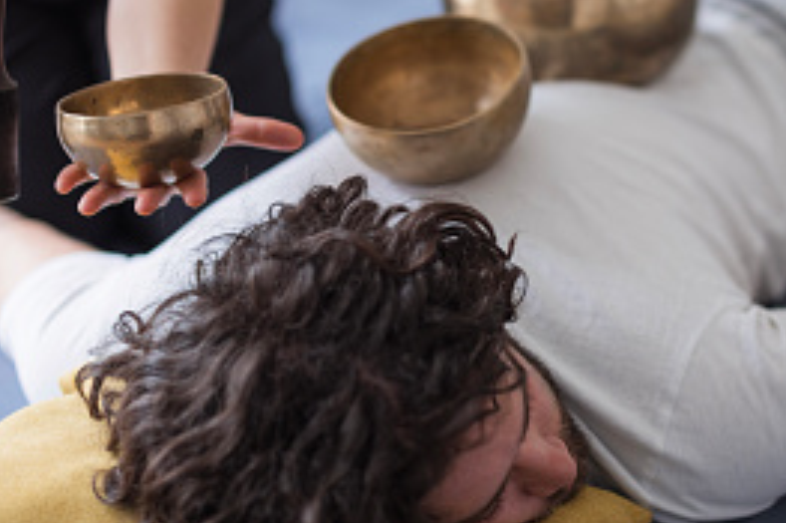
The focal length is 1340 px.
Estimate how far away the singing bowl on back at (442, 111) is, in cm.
145.2
